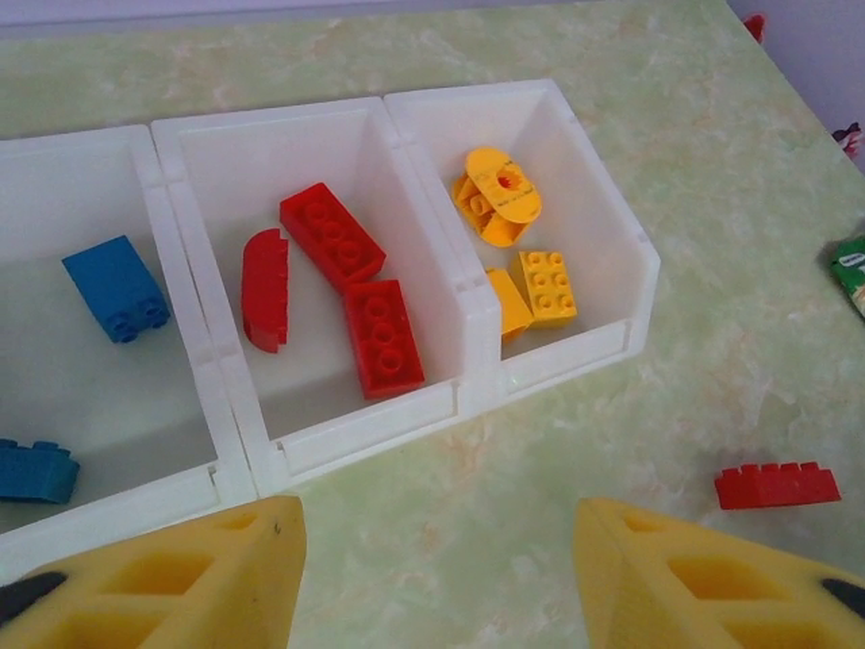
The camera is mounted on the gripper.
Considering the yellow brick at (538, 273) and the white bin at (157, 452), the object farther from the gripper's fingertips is the yellow brick.
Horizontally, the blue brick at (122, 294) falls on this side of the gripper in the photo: left
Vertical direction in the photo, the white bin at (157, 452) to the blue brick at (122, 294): up.
